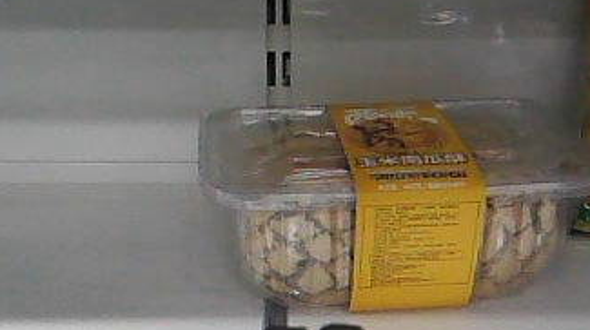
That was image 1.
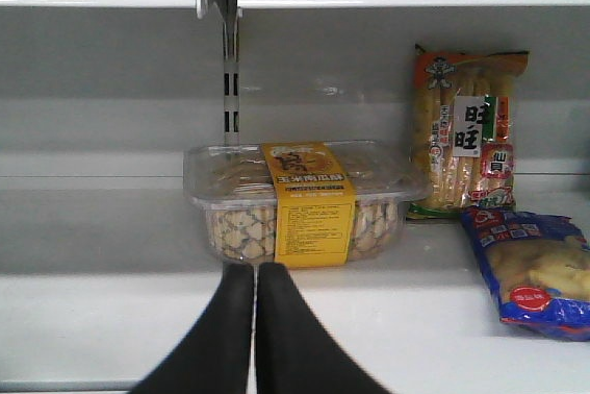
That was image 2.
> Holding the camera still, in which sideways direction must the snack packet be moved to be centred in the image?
left
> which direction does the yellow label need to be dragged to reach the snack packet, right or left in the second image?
right
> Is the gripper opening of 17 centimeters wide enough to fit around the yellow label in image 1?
yes
